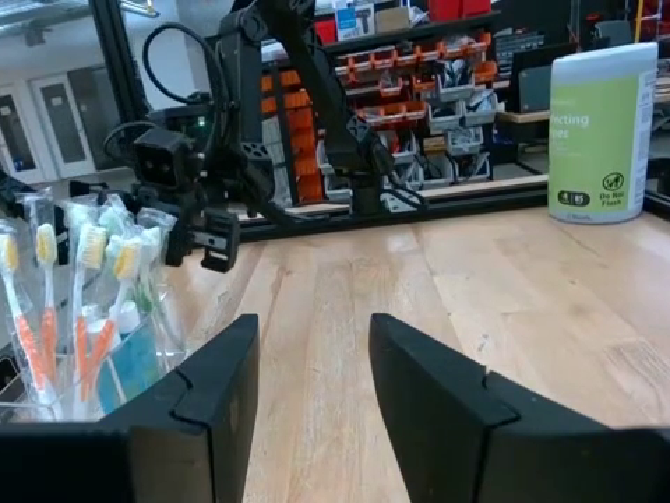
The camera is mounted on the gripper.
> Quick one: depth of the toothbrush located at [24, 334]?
12.7 in
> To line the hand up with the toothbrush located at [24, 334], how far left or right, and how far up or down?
left by 7.4 in, then down by 4.4 in
